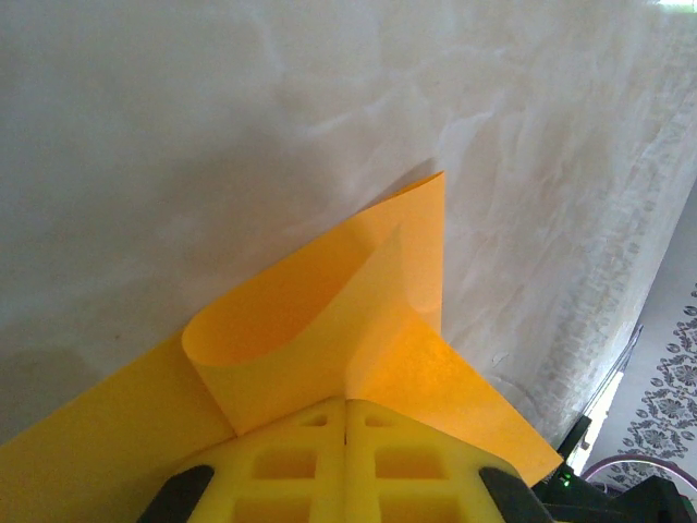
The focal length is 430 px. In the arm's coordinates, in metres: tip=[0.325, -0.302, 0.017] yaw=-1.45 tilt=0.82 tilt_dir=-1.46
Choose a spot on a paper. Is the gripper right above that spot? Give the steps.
Paper: at (327, 327)
Spot straight below the gripper: (338, 416)
Gap right in the picture: about -0.007 m
Gap up in the picture: about 0.028 m
Picture right, in the arm's axes = (cos(yaw), sin(yaw)) = (cos(-1.45), sin(-1.45)) = (0.121, -0.993)
Picture up, in the arm's axes = (-sin(yaw), cos(yaw)) = (0.993, 0.121)
Move = gap right * picture right + gap up * picture up = -0.007 * (0.121, -0.993) + 0.028 * (0.993, 0.121) = (0.027, 0.010) m
Target = tip + move = (0.325, -0.302) + (0.027, 0.010) = (0.352, -0.292) m
Length of the move = sqrt(0.027^2 + 0.010^2) = 0.029 m
Lined up (within 0.02 m)? 0.029 >= 0.02, so no
